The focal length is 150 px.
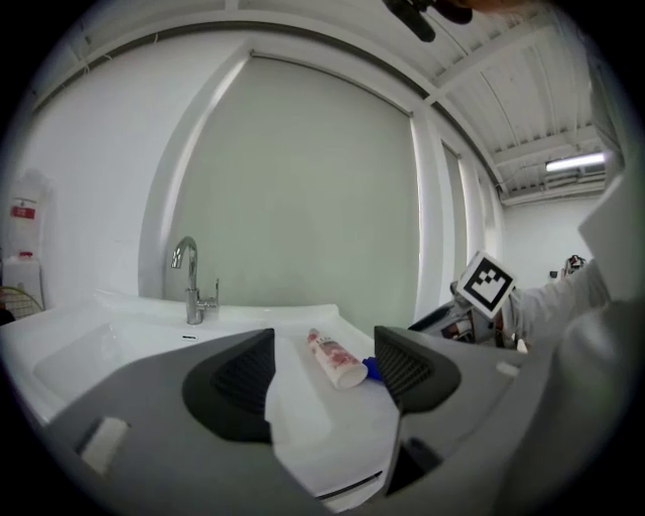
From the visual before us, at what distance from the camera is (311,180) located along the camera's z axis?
2.348 feet

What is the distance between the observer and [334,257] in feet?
2.463

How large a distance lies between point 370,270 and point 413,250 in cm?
41.3

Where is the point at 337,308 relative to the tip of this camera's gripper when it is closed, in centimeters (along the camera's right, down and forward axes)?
(4.3, 16.2, 48.9)

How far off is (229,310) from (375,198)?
0.920 m

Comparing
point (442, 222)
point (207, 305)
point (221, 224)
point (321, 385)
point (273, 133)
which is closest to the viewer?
point (321, 385)

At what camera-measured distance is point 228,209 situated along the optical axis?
57.6cm

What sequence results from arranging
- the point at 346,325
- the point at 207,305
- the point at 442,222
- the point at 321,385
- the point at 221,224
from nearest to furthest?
the point at 321,385
the point at 207,305
the point at 346,325
the point at 221,224
the point at 442,222

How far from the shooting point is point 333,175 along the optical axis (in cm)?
75.9

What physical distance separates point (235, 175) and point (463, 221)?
206.1cm

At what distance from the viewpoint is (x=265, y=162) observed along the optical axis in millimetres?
633

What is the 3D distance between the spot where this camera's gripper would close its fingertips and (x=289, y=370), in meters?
0.282

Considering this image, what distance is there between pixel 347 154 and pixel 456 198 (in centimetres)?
135.0

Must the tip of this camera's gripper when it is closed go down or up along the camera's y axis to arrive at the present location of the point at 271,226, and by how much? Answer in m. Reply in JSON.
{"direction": "up", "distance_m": 0.187}

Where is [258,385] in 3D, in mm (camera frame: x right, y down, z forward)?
(-34, 68, 61)

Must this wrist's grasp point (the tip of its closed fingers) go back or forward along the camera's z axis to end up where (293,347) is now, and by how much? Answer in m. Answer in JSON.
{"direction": "forward", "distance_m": 0.267}

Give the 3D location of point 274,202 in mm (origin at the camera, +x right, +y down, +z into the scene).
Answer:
(-227, -247, 649)

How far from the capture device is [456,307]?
17.9cm

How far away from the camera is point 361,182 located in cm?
82.4

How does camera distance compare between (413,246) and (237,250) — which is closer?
(237,250)

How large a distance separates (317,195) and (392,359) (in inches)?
29.69

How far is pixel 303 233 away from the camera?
2.289 ft

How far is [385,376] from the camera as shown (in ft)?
0.235

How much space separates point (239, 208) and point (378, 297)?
86.5 centimetres

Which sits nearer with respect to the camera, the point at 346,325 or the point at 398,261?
the point at 346,325

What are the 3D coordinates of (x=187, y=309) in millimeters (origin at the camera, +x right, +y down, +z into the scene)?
(-402, 159, 344)
